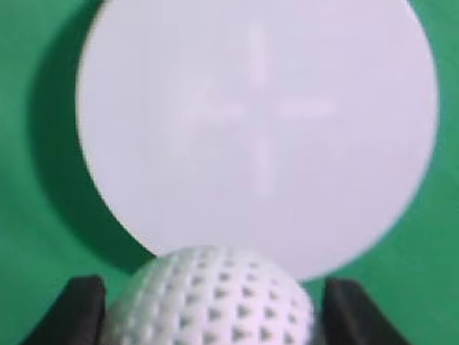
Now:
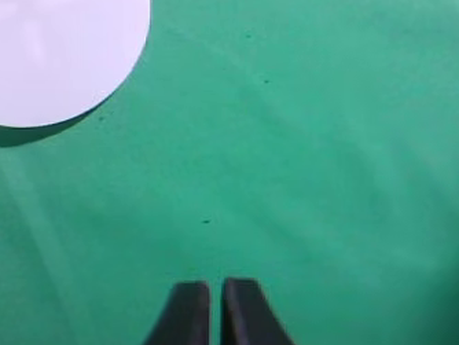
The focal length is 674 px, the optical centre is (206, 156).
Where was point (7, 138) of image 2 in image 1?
hidden
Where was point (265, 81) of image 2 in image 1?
out of view
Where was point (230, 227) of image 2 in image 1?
out of view
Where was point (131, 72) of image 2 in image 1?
[383, 230]
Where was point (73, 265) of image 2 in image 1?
out of view
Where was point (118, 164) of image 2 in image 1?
out of view
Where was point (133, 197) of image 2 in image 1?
out of view
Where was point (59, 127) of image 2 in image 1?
hidden
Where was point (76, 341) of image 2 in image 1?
out of view
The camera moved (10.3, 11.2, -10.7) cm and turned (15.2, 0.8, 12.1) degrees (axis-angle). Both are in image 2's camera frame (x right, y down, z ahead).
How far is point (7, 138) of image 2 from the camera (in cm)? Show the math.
Same point in image 1: hidden, so can't triangulate
Depth ≈ 32.4 cm
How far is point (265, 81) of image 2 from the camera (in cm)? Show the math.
Same point in image 1: out of view, so can't triangulate
Depth ≈ 31.9 cm
